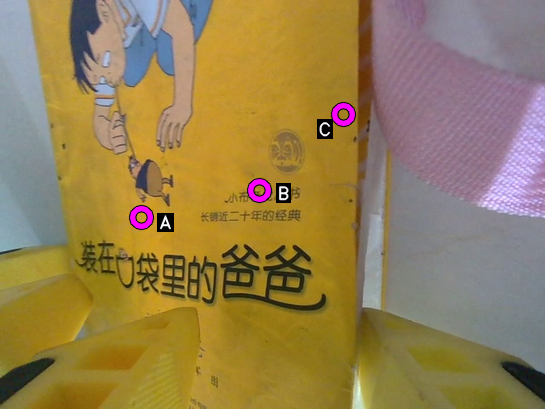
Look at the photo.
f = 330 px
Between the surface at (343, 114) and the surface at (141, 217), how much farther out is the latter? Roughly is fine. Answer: 5 centimetres
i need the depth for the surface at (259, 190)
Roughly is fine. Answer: 9 centimetres
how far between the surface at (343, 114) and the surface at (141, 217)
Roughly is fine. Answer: 8 centimetres
